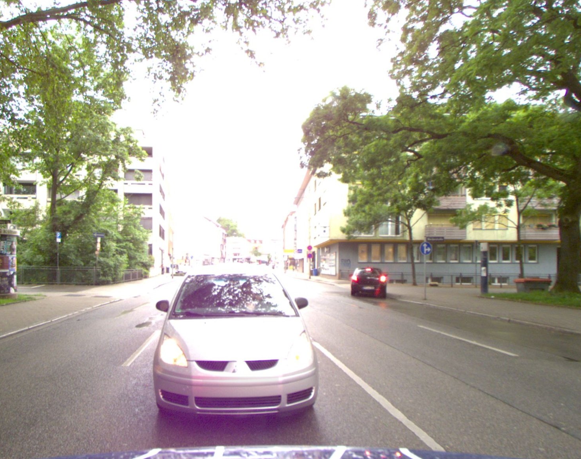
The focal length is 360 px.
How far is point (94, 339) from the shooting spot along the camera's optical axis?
23.9ft

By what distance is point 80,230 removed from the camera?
2326cm

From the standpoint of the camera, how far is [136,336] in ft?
25.3

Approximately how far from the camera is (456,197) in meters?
37.3

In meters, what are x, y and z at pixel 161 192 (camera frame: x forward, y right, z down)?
(50.77, -19.22, -5.50)

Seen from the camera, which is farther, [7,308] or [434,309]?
[434,309]

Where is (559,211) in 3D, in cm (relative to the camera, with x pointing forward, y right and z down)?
(1857, 1139, -59)

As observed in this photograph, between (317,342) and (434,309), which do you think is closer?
(317,342)

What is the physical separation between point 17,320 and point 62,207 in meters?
18.4

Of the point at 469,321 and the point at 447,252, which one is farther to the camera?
the point at 447,252

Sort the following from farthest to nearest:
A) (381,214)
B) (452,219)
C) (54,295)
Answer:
(452,219), (381,214), (54,295)

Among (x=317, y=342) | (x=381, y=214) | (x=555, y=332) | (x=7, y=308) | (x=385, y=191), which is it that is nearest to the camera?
(x=317, y=342)

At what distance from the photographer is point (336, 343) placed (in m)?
7.45

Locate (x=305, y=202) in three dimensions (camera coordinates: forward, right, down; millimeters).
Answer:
(68219, 1849, -4599)

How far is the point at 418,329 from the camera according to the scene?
9.89 metres

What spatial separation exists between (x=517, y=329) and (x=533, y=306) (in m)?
4.99

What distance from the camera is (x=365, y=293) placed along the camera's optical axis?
60.5 ft

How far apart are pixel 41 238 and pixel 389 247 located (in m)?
30.9

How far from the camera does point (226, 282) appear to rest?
4641mm

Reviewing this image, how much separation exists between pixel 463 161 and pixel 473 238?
769 inches

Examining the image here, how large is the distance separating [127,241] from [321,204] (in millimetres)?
21762

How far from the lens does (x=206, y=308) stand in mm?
5141

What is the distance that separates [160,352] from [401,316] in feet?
33.9
